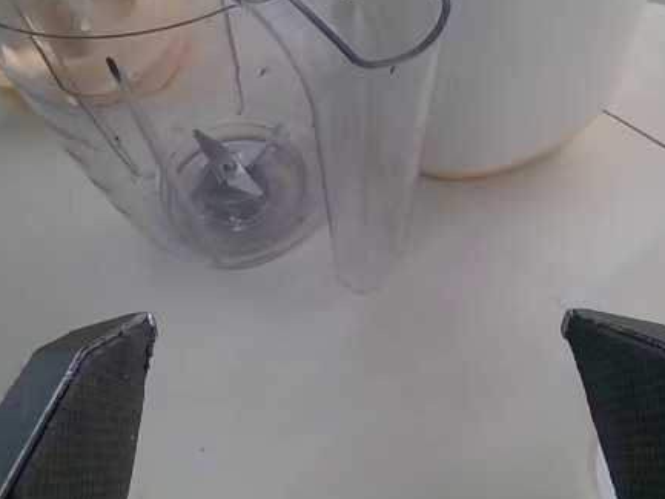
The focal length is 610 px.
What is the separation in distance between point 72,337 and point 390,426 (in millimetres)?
192

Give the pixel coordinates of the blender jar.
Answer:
(194, 103)

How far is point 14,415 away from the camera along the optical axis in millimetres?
63

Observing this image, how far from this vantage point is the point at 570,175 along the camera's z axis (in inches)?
12.48

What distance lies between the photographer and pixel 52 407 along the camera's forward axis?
6.3 centimetres

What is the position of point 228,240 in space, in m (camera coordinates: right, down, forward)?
(-0.050, -0.004, 0.291)

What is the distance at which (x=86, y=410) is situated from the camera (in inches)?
2.77

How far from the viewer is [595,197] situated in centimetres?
31.0

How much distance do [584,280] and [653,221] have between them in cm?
5.1

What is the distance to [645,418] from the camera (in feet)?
0.257

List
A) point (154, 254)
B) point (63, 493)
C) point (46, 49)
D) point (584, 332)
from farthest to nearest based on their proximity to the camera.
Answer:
point (154, 254) → point (46, 49) → point (584, 332) → point (63, 493)

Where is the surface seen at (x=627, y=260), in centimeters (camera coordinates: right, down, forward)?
(14.0, 0.5, 29.2)

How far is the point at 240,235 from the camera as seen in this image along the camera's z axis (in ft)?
0.959

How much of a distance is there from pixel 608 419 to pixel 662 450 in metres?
0.014

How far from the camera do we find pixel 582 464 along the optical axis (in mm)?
243

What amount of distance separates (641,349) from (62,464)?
0.073 meters

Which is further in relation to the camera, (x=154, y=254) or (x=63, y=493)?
(x=154, y=254)

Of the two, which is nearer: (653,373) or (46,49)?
(653,373)
